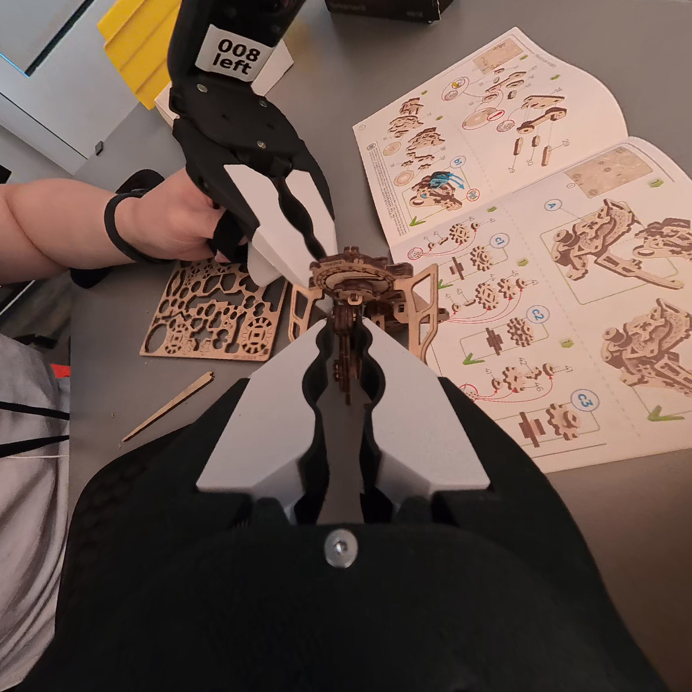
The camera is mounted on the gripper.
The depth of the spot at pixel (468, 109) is 21.2 centimeters.
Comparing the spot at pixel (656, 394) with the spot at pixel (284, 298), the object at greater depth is the spot at pixel (284, 298).
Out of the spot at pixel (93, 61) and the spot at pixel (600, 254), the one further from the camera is the spot at pixel (93, 61).
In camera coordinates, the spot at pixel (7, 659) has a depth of 25.3 centimeters.
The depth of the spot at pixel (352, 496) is 15.8 centimeters.
